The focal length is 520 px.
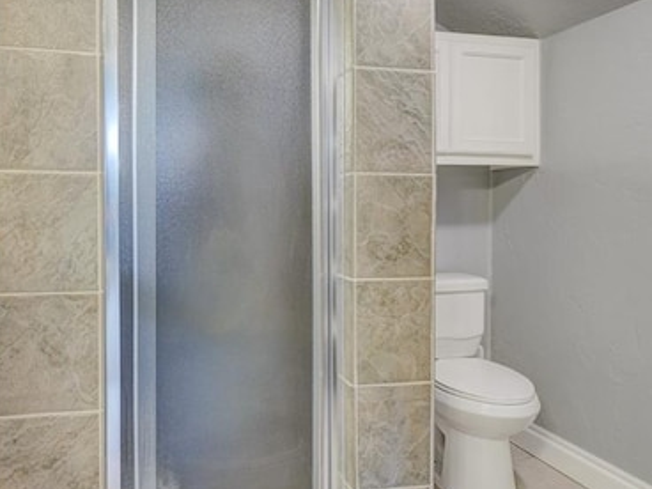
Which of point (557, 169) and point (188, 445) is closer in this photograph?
point (188, 445)

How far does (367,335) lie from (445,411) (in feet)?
2.47

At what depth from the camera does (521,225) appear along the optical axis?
258 cm

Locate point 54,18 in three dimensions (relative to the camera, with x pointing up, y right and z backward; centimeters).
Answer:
(55, -66, -114)

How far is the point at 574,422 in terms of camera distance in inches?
94.1

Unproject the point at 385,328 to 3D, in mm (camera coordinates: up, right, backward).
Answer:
(-230, 153, -1506)

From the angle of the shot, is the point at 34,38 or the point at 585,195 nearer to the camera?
the point at 34,38

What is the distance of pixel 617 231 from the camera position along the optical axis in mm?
2174

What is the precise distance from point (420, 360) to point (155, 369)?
0.74m

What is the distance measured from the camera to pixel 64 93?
1157mm

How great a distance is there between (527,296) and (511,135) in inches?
29.3

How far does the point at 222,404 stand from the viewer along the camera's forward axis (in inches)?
56.8

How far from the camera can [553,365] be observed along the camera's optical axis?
2471 millimetres

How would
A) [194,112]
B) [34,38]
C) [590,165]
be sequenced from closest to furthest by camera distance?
1. [34,38]
2. [194,112]
3. [590,165]

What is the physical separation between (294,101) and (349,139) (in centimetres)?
19

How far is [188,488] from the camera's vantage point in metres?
1.43

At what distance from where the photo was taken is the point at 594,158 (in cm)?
223

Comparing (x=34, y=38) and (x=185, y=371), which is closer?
(x=34, y=38)

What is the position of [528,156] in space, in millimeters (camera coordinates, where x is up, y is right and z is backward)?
(395, 870, -2442)

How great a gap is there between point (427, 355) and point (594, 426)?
1.14 m

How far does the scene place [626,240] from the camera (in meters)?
2.15

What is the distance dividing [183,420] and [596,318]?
1.70m

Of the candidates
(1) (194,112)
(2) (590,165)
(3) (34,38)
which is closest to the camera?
(3) (34,38)
